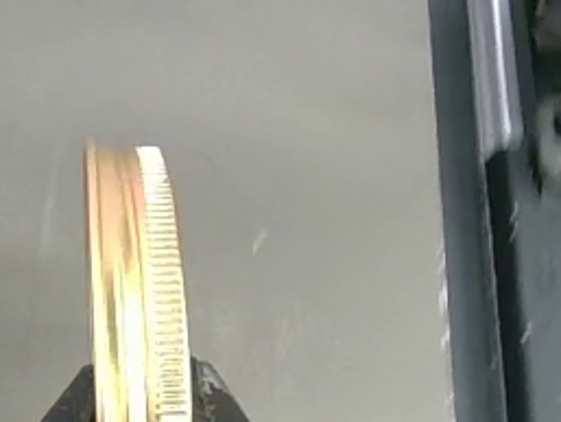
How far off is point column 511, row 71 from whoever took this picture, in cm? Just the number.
46.4
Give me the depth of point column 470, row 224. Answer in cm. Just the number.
42.9
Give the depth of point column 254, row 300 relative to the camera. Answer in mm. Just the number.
351
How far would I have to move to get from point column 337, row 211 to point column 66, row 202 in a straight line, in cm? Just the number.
12.3
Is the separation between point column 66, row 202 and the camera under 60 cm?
yes
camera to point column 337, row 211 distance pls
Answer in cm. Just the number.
38.8
